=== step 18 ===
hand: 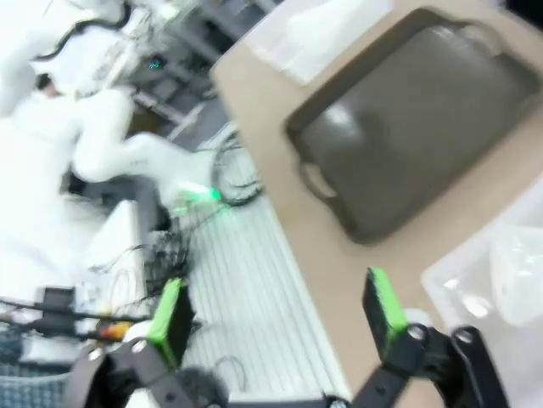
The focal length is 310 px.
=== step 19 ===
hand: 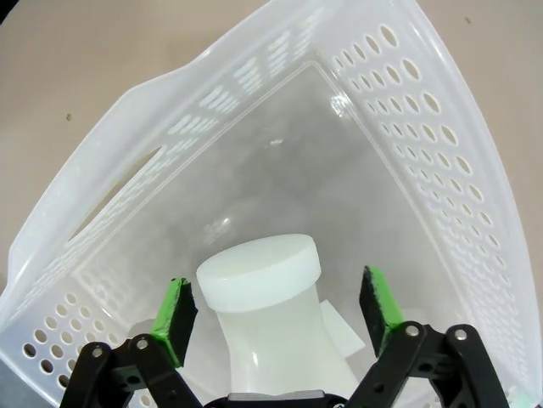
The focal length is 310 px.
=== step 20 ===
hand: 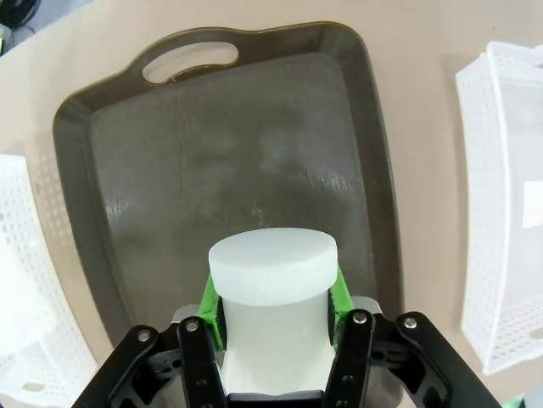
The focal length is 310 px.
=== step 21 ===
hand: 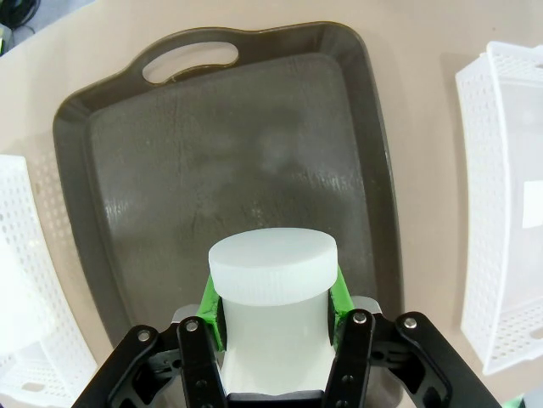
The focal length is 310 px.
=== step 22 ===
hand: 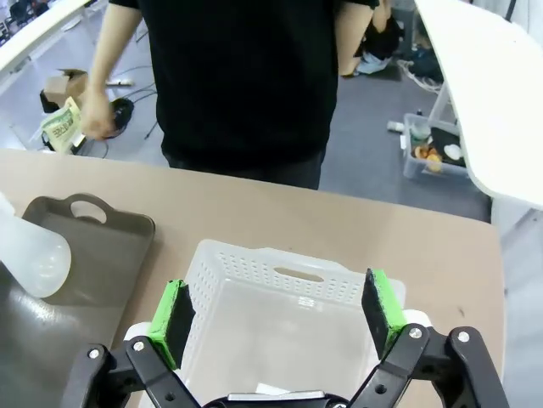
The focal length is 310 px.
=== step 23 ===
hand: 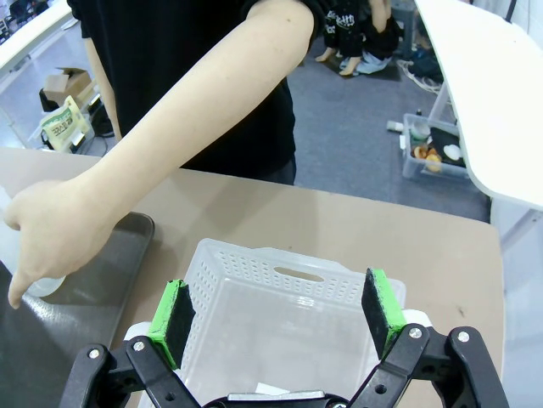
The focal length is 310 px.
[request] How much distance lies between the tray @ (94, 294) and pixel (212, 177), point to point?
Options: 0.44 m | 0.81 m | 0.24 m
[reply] 0.24 m
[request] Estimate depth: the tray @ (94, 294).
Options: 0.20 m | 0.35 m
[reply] 0.35 m
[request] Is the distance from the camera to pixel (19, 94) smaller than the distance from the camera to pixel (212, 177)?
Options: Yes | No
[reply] No
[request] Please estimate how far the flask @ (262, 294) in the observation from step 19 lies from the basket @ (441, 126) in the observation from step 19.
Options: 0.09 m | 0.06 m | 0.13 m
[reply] 0.09 m
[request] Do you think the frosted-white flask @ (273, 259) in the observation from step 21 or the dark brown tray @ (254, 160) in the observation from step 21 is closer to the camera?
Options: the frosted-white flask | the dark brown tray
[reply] the frosted-white flask
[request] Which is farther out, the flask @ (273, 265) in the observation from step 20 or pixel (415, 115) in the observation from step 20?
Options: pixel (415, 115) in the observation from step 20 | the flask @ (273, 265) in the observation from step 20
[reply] pixel (415, 115) in the observation from step 20
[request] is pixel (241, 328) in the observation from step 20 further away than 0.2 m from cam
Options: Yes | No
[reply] No
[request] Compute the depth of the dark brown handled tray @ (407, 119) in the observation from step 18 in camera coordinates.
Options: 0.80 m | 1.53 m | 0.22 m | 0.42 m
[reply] 0.42 m
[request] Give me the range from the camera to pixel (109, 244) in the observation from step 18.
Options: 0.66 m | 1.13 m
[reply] 1.13 m
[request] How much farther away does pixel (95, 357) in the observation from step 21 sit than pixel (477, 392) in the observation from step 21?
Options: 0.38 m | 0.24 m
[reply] 0.24 m
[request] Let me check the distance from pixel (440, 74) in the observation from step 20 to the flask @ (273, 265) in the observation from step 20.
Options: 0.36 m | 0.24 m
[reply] 0.24 m
